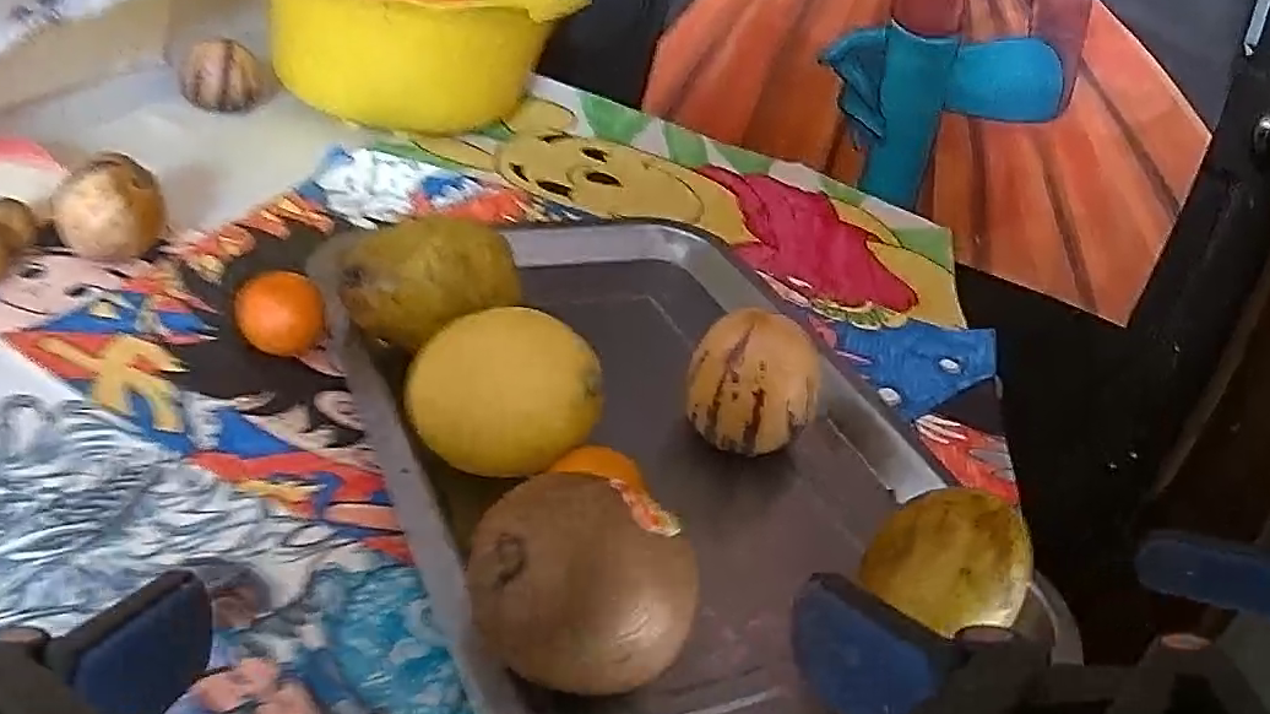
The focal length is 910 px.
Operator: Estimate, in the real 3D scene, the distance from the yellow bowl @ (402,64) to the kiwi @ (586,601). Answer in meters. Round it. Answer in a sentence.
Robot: I'd say 0.39 meters.
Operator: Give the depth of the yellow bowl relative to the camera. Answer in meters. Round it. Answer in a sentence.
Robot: The depth is 0.51 meters.
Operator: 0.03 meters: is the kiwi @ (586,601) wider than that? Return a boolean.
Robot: True
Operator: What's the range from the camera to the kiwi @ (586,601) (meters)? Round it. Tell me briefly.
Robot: Approximately 0.20 meters.
